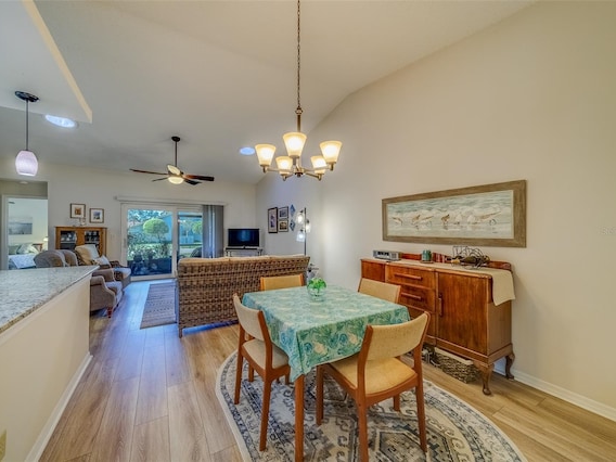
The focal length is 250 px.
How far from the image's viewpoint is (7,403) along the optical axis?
107cm

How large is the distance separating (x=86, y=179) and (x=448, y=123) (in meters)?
6.90

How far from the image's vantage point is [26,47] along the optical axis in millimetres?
1332

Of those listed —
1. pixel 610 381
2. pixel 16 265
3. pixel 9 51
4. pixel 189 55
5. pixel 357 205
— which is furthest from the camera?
pixel 16 265

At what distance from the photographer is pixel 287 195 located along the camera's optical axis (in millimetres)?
5708

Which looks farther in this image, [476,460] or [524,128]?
[524,128]

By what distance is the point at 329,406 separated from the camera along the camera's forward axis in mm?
1867

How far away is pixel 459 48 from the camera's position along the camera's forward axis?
2661mm

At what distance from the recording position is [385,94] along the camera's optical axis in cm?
342

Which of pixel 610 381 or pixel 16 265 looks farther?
pixel 16 265

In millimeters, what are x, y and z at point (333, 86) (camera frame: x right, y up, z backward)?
(349, 2087, -3655)

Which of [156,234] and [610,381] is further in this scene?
[156,234]

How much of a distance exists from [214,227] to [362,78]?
534 centimetres

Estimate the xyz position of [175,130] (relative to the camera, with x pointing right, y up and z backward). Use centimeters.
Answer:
(-233, 174, -422)

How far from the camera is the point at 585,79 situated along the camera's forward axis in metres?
1.97

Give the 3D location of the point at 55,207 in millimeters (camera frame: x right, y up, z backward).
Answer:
(-5352, 490, -4973)

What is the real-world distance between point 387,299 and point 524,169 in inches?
63.7

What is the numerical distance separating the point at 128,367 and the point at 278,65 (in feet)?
12.2

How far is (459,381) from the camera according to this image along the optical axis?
227 cm

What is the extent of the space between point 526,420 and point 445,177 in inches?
83.8

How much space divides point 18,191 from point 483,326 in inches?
335

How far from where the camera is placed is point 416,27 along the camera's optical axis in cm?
251

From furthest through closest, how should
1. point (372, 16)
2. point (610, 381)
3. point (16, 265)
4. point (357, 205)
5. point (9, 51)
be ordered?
point (16, 265) > point (357, 205) > point (372, 16) > point (610, 381) > point (9, 51)
